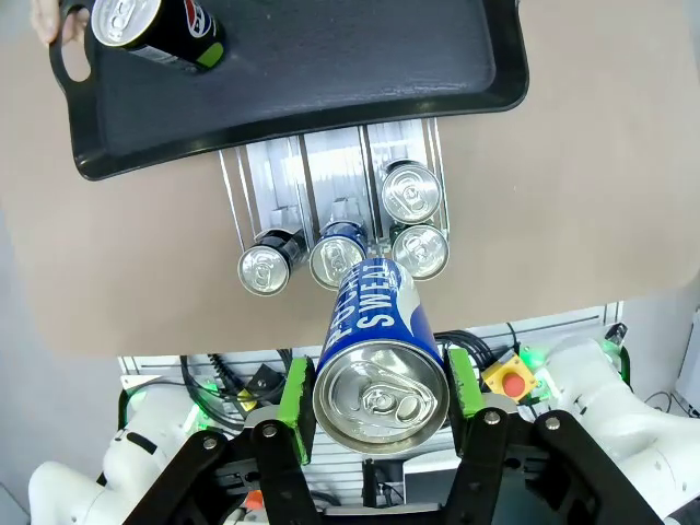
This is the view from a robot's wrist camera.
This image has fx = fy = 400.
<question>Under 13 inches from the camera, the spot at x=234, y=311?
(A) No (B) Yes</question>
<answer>A</answer>
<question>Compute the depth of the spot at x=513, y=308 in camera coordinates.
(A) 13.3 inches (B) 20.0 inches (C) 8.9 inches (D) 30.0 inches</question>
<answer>B</answer>
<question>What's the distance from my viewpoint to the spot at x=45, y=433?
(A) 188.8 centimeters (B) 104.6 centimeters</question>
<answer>A</answer>
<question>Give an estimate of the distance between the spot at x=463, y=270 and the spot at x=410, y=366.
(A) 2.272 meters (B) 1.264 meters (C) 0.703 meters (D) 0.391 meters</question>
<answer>D</answer>
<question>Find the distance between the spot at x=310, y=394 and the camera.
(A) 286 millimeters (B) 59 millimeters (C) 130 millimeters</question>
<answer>C</answer>
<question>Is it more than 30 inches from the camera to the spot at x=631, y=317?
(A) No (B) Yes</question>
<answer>B</answer>
